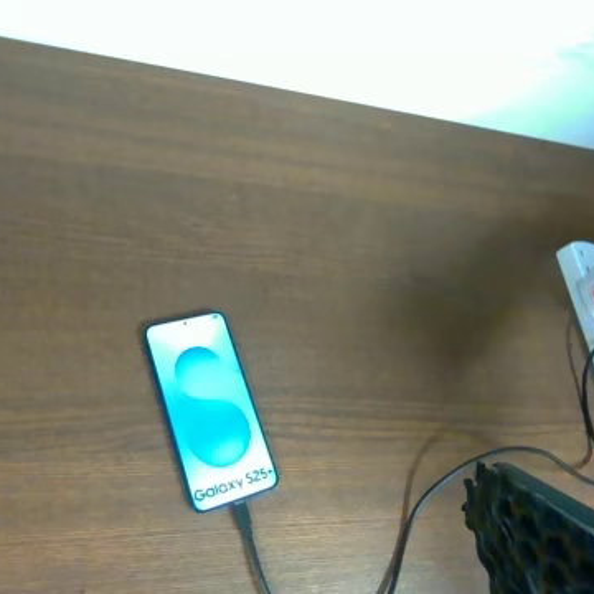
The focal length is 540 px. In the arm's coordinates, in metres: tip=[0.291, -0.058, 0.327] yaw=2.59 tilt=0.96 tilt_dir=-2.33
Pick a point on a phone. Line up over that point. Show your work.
Phone: pixel (205, 395)
Where the gripper would land: (94, 549)
Offset right in the image ≈ 0.077 m
Offset up in the image ≈ 0.120 m
Image right, in the arm's axes = (cos(yaw), sin(yaw)) = (cos(2.59), sin(2.59)) = (-0.852, 0.524)
Image up, in the arm's axes = (-sin(yaw), cos(yaw)) = (-0.524, -0.852)
Move = offset right * image right + offset up * image up = 0.077 * (-0.852, 0.524) + 0.120 * (-0.524, -0.852) = (-0.128, -0.062) m
Target = tip + move = (0.291, -0.058) + (-0.128, -0.062) = (0.163, -0.120) m
Length of the move = sqrt((-0.128)^2 + (-0.062)^2) = 0.142 m
Lined up before the move (within 0.02 m)? 0.142 >= 0.02, so no
